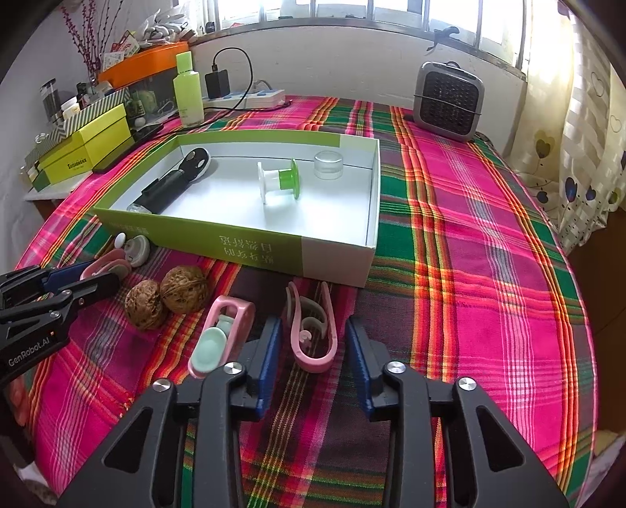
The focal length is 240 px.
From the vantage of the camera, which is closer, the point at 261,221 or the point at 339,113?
the point at 261,221

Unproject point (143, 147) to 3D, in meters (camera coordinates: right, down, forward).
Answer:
(-0.294, -0.202, 0.313)

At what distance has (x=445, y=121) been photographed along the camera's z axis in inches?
11.99

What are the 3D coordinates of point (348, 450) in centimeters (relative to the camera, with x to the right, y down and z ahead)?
(1.8, 8.8, 8.6)

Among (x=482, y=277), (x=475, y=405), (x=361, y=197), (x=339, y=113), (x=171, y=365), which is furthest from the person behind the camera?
(x=339, y=113)

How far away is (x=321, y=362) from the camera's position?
10.6 cm

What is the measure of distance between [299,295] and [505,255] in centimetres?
17.7

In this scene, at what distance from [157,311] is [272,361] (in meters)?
0.08

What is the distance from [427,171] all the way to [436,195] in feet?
0.16

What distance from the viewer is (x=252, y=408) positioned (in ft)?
0.21

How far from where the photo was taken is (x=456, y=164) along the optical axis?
26.0 cm

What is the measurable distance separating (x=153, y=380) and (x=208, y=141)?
0.822 feet

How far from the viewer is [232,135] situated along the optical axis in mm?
230

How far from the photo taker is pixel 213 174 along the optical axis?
0.23 meters

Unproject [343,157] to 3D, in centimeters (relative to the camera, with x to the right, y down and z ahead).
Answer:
(3.0, -9.7, 20.6)

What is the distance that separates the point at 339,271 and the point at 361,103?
1.529 feet

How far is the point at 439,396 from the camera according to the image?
2.55 inches

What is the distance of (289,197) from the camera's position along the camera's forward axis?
19.9 centimetres

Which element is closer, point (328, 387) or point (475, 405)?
point (475, 405)

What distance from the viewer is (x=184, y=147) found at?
24.6 cm

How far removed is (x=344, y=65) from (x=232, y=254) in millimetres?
587

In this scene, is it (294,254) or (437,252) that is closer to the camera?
(294,254)

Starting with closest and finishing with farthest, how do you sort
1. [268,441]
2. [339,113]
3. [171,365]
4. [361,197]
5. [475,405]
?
[475,405]
[268,441]
[171,365]
[361,197]
[339,113]
